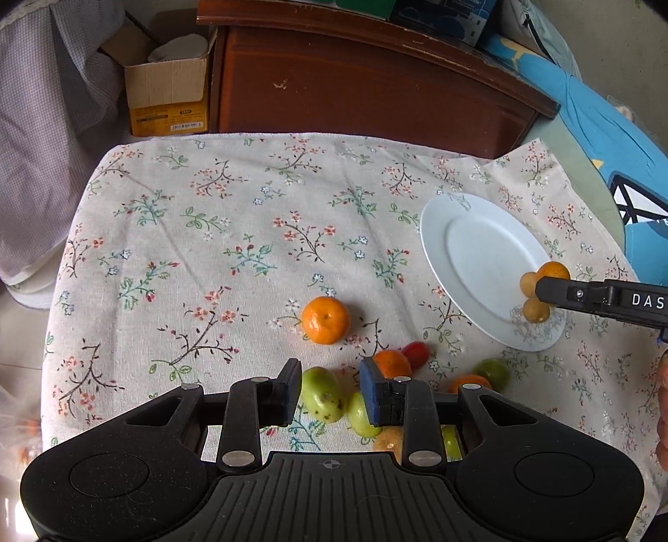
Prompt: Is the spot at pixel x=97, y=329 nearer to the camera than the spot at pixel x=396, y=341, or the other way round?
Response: The spot at pixel x=97, y=329.

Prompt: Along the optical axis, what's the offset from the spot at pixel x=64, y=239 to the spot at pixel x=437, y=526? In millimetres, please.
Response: -348 mm.

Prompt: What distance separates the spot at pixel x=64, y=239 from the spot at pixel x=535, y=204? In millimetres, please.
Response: 761 mm.

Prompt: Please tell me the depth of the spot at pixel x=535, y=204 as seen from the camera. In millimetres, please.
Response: 416 mm.

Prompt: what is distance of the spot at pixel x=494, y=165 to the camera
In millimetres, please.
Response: 449 mm.

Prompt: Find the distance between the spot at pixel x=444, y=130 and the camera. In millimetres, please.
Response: 396 mm.

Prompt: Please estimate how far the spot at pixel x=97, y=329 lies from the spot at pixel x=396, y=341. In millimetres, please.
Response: 221 mm.

